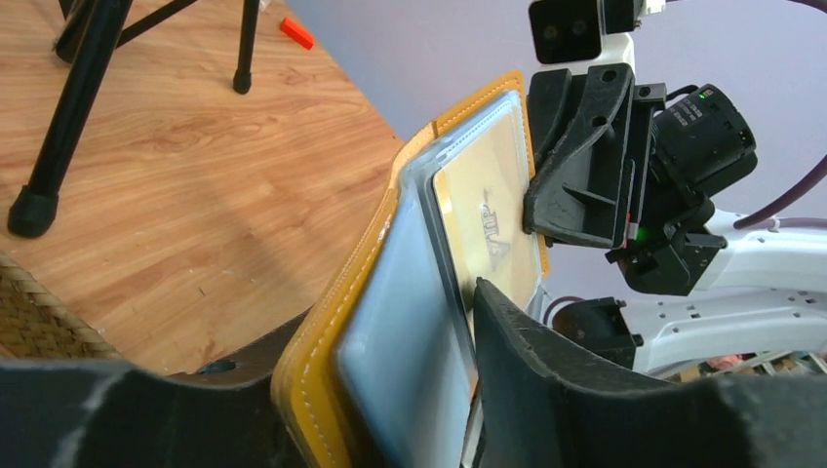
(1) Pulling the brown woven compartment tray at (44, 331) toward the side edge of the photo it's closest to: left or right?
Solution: left
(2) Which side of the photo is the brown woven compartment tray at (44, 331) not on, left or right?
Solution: right
